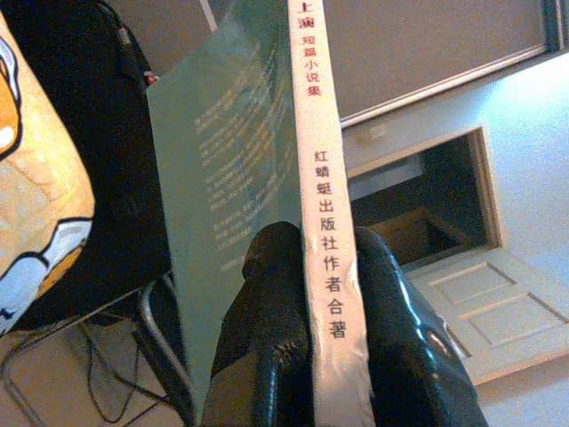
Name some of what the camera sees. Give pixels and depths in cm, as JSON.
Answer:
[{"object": "book", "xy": [318, 169], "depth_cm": 7.1}]

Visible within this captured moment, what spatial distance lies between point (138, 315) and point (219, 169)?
2.654 ft

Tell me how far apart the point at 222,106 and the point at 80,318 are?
37.56 inches

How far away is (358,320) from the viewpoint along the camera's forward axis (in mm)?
61

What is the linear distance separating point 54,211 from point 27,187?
4.4cm

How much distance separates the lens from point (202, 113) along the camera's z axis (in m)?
0.179

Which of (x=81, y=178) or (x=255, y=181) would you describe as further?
(x=81, y=178)

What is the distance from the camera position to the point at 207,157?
0.173m

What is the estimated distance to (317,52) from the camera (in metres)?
0.081

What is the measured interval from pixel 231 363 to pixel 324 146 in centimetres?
4.4

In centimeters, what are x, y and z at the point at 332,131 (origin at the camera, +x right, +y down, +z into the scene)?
(0.9, -1.7, 7.4)

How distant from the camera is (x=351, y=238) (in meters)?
0.066

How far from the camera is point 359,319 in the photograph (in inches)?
2.42

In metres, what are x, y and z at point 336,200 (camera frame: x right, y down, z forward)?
(0.009, -0.002, 0.068)

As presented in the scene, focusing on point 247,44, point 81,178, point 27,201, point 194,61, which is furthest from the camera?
point 81,178

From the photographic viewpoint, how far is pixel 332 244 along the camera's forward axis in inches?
2.60

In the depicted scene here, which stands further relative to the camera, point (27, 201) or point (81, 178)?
point (81, 178)

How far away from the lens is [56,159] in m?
0.432
